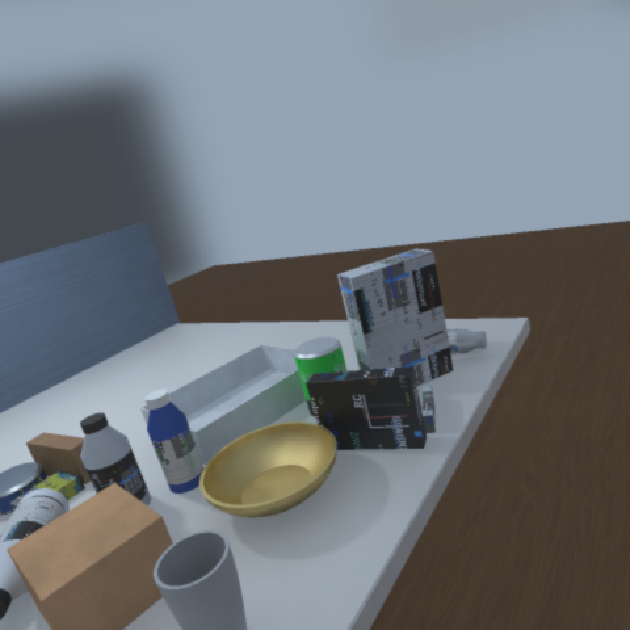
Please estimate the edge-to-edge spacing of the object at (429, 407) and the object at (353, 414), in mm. 9
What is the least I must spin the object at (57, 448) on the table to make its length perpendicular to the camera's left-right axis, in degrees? 55
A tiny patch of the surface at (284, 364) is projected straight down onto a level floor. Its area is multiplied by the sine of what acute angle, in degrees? 0
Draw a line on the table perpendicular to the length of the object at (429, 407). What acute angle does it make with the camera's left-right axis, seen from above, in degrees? 16
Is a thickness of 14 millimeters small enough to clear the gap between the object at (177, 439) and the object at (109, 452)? yes
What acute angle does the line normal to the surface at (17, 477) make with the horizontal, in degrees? 89
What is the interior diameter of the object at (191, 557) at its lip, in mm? 56
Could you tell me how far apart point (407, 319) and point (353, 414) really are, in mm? 191
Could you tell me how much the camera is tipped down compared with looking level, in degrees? 17
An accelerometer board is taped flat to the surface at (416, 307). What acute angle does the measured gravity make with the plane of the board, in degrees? 0
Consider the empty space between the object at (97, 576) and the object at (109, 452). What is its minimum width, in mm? 46
